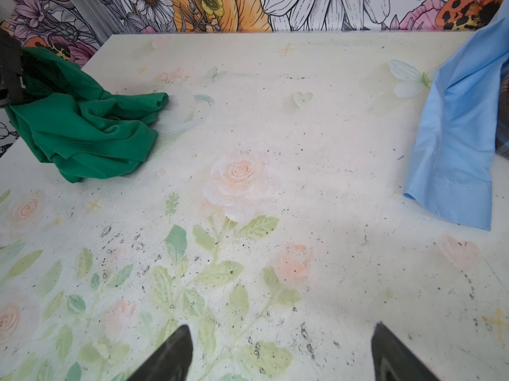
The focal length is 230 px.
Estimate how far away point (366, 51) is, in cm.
39.6
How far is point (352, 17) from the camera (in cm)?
44.0
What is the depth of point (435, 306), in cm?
22.2
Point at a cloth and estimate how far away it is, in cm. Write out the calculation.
Pixel: (82, 127)
Edges: (60, 172), (94, 80)
Size in the image = √((94 - 60)² + (172 - 80)²) = 98 px
Real size ≈ 14.2 cm
Distance from the camera = focal length × real size / size in the image = 230 × 14.2 / 98 = 33.3 cm
